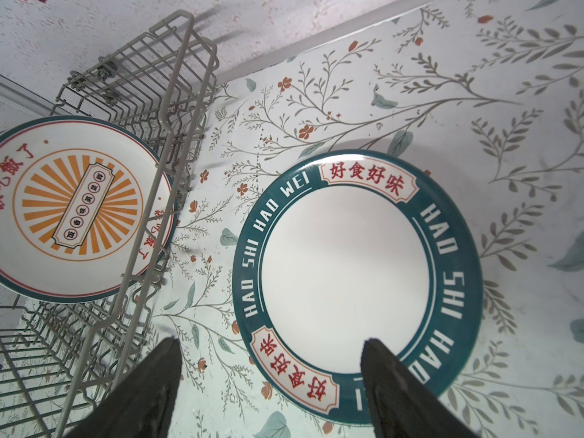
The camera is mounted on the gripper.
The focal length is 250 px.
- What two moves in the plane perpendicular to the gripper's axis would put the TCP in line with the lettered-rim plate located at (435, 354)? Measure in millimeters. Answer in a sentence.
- Aligning the claw with the lettered-rim plate located at (435, 354) in the end effector's frame takes 95 millimeters right and 43 millimeters down.
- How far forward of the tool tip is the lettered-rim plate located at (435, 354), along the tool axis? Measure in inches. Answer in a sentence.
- The forward offset of the lettered-rim plate located at (435, 354) from the gripper's fingertips along the gripper's pointing direction is 1.1 inches.
